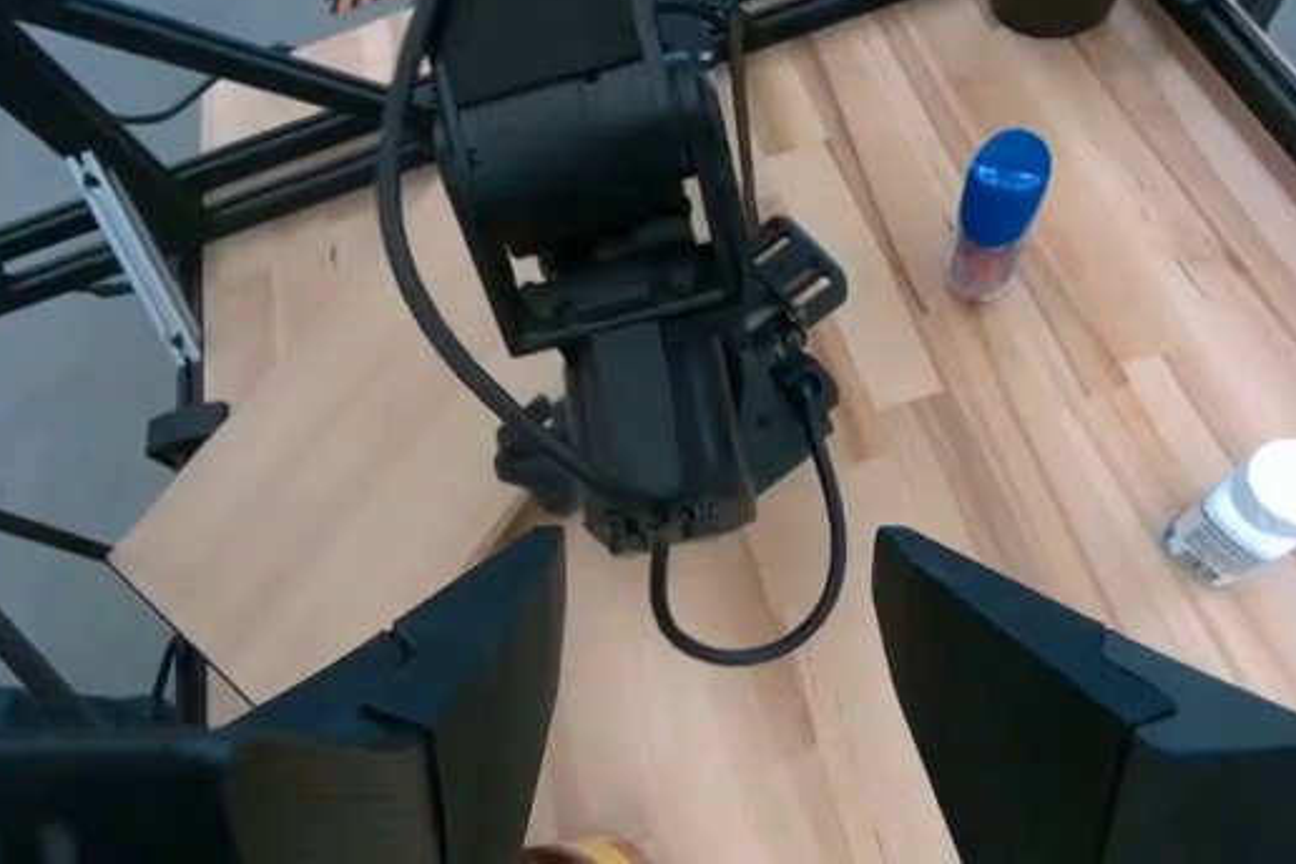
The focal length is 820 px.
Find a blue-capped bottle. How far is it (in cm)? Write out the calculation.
Pixel: (1013, 164)
Edge pixels: (967, 300), (1024, 129)
Apparent size = √((1024 − 967)² + (300 − 129)²) = 180 px
True size ≈ 9.9 cm
Distance = focal length × true size / apparent size = 820 × 9.9 / 180 = 45.1 cm
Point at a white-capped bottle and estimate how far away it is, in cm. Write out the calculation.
Pixel: (1287, 498)
Edge pixels: (1234, 472), (1284, 554)
Apparent size = √((1284 − 1234)² + (554 − 472)²) = 96 px
True size ≈ 4.0 cm
Distance = focal length × true size / apparent size = 820 × 4.0 / 96 = 34.2 cm
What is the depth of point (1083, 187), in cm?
51.4
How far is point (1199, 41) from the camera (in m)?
0.539
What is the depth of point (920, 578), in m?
0.091
